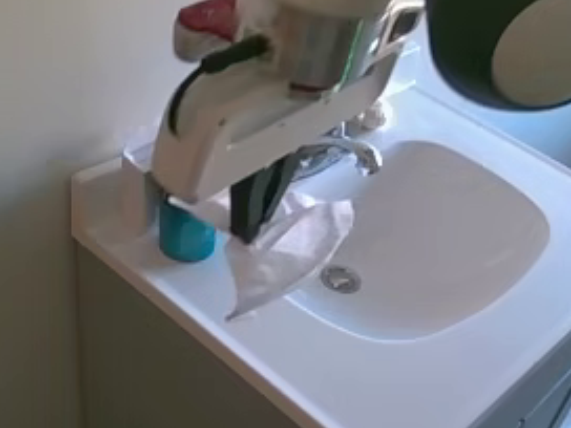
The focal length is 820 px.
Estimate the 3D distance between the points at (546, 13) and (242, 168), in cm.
22.3
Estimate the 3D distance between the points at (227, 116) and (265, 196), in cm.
13.3
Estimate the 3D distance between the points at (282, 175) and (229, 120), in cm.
12.5
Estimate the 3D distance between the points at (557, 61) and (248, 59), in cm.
17.6
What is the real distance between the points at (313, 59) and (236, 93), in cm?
4.9
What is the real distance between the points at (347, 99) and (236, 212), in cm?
12.1
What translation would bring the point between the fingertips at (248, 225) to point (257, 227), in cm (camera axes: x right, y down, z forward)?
0.7, 0.3, -1.5
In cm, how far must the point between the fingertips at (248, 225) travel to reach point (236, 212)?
1.9
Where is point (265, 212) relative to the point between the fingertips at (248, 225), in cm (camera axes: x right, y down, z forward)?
1.4, -0.8, -2.1
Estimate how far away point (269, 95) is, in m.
0.49
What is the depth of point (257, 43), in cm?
47.4
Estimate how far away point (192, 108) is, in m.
0.47
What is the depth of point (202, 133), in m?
0.47
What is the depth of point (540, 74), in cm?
38.1
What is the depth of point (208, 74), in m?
0.45
